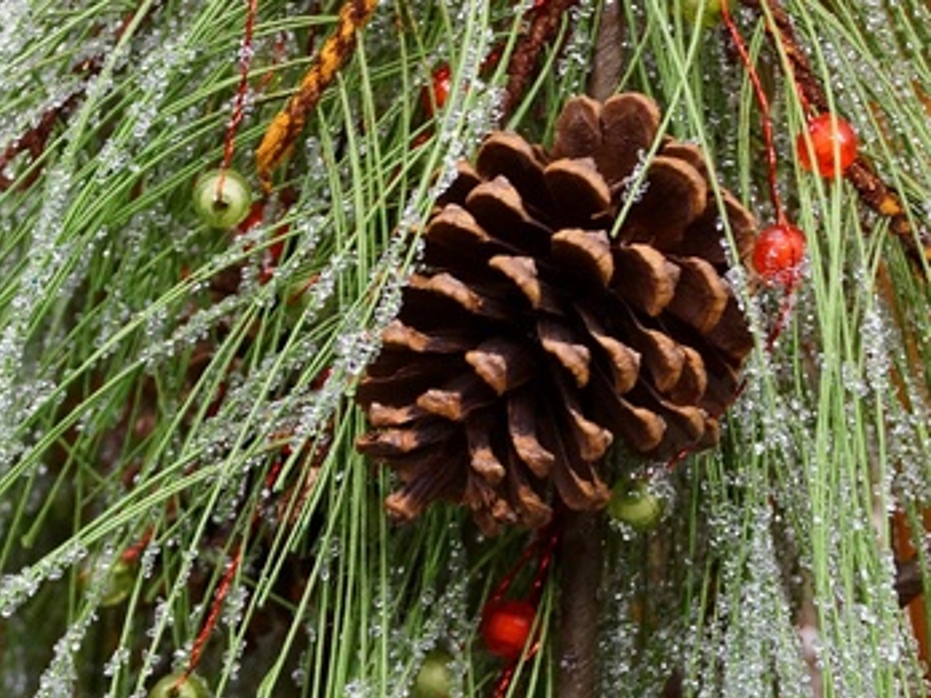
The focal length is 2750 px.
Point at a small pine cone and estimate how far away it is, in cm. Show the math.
Position in the image: (560, 319)
Endpoints: (410, 517), (683, 143)
Size in the image = sqrt((683 - 410)^2 + (517 - 143)^2) = 463 px
True size ≈ 6.9 cm
Depth = focal length * true size / size in the image = 2750 * 6.9 / 463 = 41.0 cm
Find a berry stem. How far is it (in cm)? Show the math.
Position in the image: (212, 616)
Endpoints: (177, 685), (242, 546)
Size in the image = sqrt((242 - 177)^2 + (685 - 546)^2) = 153 px
True size ≈ 2.4 cm
Depth = focal length * true size / size in the image = 2750 * 2.4 / 153 = 43.1 cm
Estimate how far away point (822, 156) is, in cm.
42.5
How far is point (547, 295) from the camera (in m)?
0.413
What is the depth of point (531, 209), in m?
0.412
